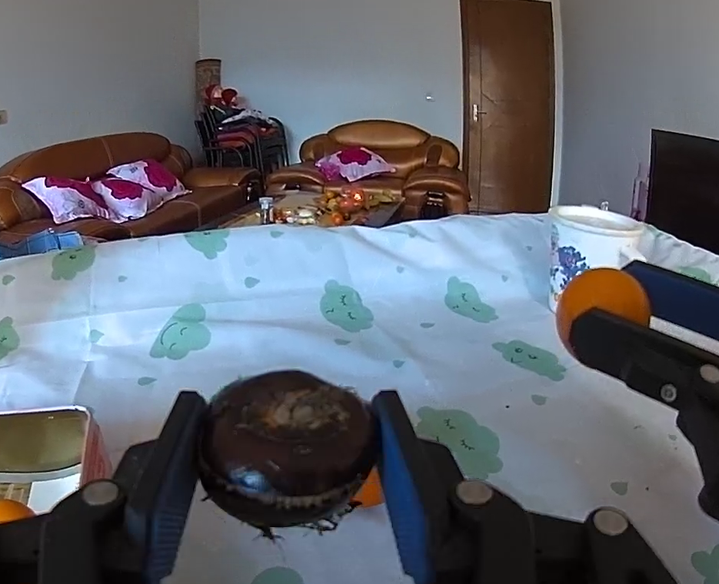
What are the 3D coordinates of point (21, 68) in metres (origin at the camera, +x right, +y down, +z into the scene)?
(-2.053, -1.418, 2.122)

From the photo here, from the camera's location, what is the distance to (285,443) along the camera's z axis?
3.70 inches

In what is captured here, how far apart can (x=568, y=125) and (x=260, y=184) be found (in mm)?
2773

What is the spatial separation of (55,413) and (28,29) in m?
3.207

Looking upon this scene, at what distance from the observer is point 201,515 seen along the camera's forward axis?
19.9 centimetres

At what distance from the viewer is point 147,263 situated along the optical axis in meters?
0.397

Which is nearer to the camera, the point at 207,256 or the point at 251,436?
the point at 251,436

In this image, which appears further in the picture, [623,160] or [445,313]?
[623,160]

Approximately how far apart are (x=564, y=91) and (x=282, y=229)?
4.240m

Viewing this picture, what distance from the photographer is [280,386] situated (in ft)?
0.353

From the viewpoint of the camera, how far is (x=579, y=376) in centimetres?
32.6

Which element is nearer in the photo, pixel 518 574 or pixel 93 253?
pixel 518 574

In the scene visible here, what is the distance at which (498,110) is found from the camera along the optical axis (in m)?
3.953

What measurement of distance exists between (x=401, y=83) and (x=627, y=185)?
223.8cm

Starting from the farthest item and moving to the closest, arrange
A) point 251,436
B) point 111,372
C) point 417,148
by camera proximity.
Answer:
point 417,148
point 111,372
point 251,436

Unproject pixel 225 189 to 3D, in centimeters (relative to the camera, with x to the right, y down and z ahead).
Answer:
(-93.6, -73.0, 317.9)

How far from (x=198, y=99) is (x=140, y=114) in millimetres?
955

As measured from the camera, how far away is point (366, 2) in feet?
12.332

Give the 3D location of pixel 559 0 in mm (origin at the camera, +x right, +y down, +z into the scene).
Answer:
(1956, -2626, 3450)

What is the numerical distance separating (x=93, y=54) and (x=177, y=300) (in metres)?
3.422

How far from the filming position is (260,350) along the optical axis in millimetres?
350

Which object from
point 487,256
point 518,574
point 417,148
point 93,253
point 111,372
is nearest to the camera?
point 518,574

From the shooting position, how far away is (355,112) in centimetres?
413.2
